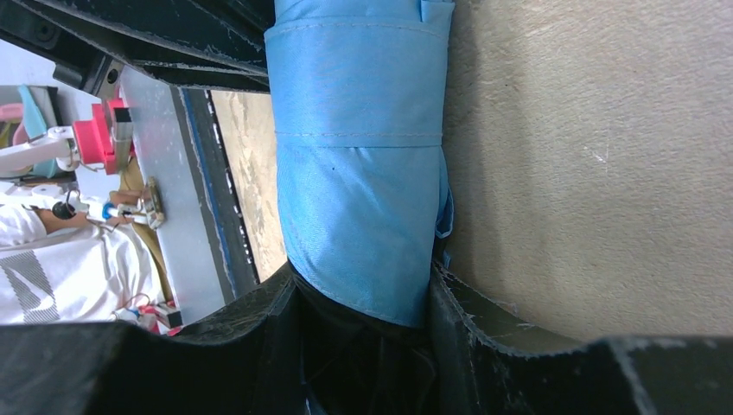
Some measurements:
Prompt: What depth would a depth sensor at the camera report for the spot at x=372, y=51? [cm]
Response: 8.9

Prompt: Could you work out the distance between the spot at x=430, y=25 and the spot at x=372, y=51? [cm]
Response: 1.7

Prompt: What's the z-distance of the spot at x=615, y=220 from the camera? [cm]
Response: 9.1

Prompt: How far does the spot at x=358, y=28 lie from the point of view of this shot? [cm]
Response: 8.8

